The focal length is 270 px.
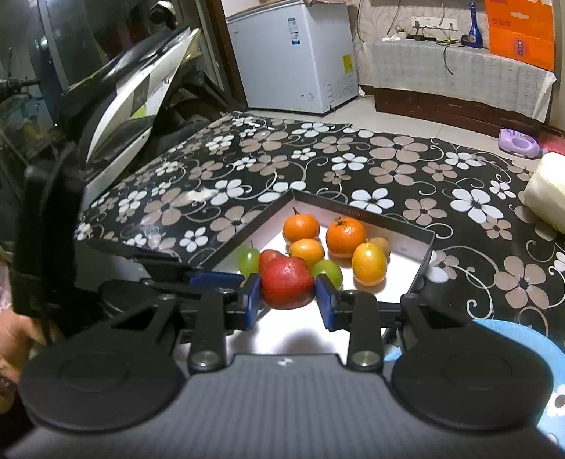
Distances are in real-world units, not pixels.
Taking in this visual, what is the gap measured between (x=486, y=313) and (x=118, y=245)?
328mm

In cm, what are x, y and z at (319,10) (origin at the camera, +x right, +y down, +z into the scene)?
(24.1, -143.2, 135.4)

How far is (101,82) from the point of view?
819 mm

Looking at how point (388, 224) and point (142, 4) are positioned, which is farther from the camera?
point (142, 4)

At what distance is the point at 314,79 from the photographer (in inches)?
63.98

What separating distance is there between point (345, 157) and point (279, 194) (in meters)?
0.135

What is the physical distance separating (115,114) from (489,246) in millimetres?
1205

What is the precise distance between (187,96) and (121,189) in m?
0.977

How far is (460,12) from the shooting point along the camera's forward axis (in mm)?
1068

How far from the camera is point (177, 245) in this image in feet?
1.161

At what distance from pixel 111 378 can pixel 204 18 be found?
254.6 cm

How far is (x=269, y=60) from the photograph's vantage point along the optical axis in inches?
68.80

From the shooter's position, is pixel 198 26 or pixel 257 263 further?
pixel 198 26

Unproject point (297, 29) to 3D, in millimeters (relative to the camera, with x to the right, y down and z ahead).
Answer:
(92, -1284, 1420)

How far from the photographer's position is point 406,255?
255 millimetres

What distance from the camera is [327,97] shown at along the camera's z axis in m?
1.755

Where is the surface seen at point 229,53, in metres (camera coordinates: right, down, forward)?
(-0.454, -1.456, 1.906)

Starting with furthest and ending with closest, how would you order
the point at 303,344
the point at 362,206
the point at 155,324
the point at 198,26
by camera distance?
the point at 198,26
the point at 362,206
the point at 303,344
the point at 155,324

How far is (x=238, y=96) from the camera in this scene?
217.4 centimetres

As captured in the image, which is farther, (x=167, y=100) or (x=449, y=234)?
(x=167, y=100)

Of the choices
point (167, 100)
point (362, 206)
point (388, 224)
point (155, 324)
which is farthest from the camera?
point (167, 100)

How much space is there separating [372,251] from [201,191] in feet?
1.041

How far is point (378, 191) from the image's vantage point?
1.148ft
